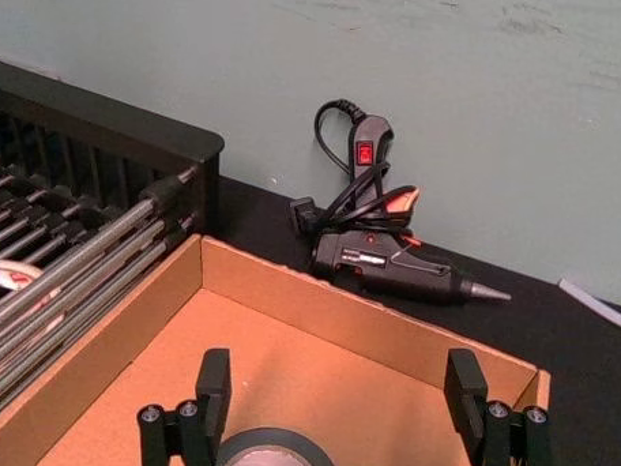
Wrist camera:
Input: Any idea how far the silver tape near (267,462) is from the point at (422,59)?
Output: 23.4 cm
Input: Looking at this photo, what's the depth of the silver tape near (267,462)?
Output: 22.4 cm
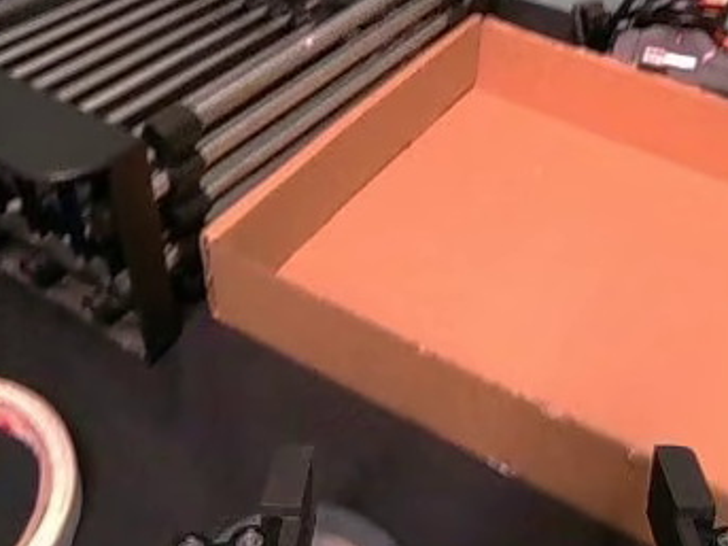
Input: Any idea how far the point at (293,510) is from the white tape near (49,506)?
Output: 10.5 cm
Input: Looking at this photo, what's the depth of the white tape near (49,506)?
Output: 24.6 cm
